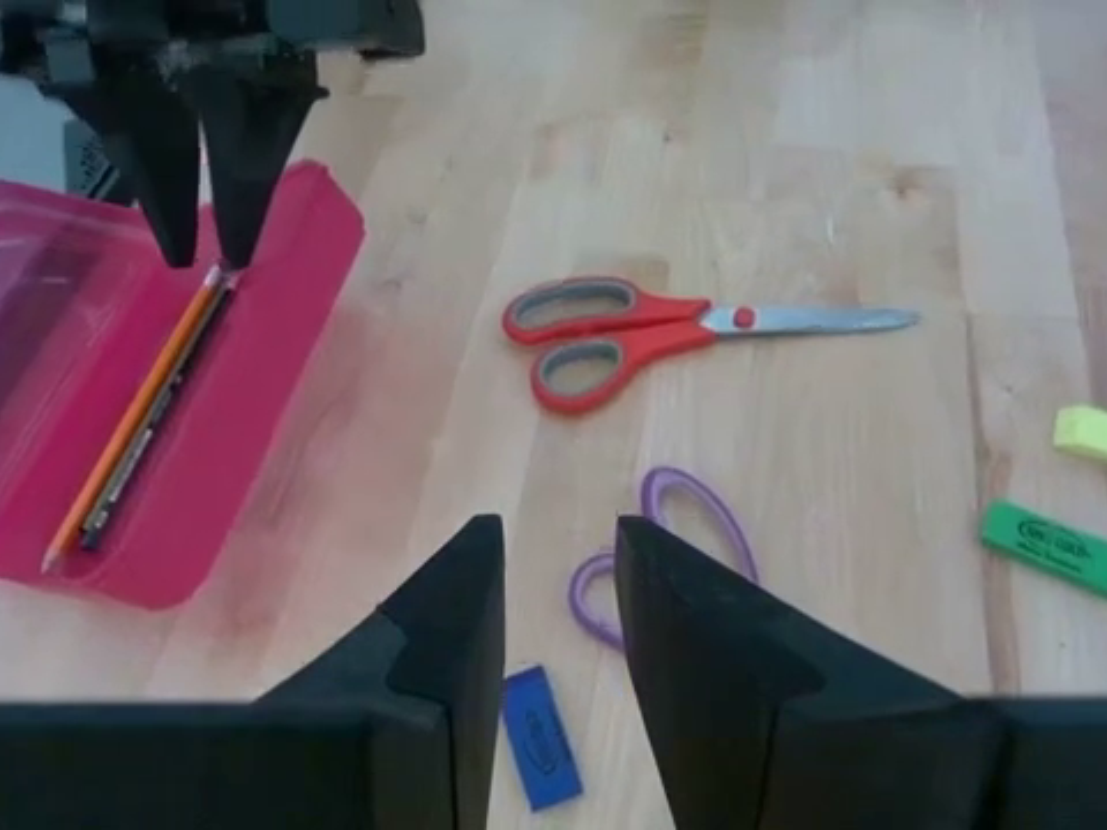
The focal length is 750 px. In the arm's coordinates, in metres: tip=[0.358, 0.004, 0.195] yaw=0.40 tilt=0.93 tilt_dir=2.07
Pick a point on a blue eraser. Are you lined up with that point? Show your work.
Blue eraser: pixel (531, 718)
Spot straight below the gripper: (596, 765)
Error right in the image ≈ -0.023 m
Error up in the image ≈ 0.016 m
Image right, in the arm's axes = (cos(yaw), sin(yaw)) = (cos(0.40), sin(0.40)) = (0.921, 0.389)
Image up, in the arm's axes = (-sin(yaw), cos(yaw)) = (-0.389, 0.921)
Move = error right × image right + error up × image up = -0.023 × (0.921, 0.389) + 0.016 × (-0.389, 0.921) = (-0.027, 0.006) m
New position = tip + move = (0.358, 0.004) + (-0.027, 0.006) = (0.331, 0.010) m
Length of the move = √((-0.027)² + 0.006²) = 0.028 m
Lined up (within 0.02 m)? 0.028 ≥ 0.02, so no
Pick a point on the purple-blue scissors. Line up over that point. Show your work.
Purple-blue scissors: pixel (665, 476)
Spot straight below the gripper: (596, 765)
Error right in the image ≈ 0.038 m
Error up in the image ≈ 0.114 m
Image right, in the arm's axes = (cos(yaw), sin(yaw)) = (cos(0.40), sin(0.40)) = (0.921, 0.389)
Image up, in the arm's axes = (-sin(yaw), cos(yaw)) = (-0.389, 0.921)
Move = error right × image right + error up × image up = 0.038 × (0.921, 0.389) + 0.114 × (-0.389, 0.921) = (-0.009, 0.120) m
New position = tip + move = (0.358, 0.004) + (-0.009, 0.120) = (0.349, 0.124) m
Length of the move = √((-0.009)² + 0.120²) = 0.120 m
Already lined up (within 0.02 m)? 0.120 ≥ 0.02, so no
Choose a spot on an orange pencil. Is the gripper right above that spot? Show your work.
Orange pencil: pixel (190, 321)
Spot straight below the gripper: (596, 765)
Error right in the image ≈ -0.202 m
Error up in the image ≈ 0.223 m
Image right, in the arm's axes = (cos(yaw), sin(yaw)) = (cos(0.40), sin(0.40)) = (0.921, 0.389)
Image up, in the arm's axes = (-sin(yaw), cos(yaw)) = (-0.389, 0.921)
Move = error right × image right + error up × image up = -0.202 × (0.921, 0.389) + 0.223 × (-0.389, 0.921) = (-0.273, 0.127) m
New position = tip + move = (0.358, 0.004) + (-0.273, 0.127) = (0.085, 0.131) m
Length of the move = √((-0.273)² + 0.127²) = 0.301 m
Lined up (within 0.02 m)? 0.301 ≥ 0.02, so no
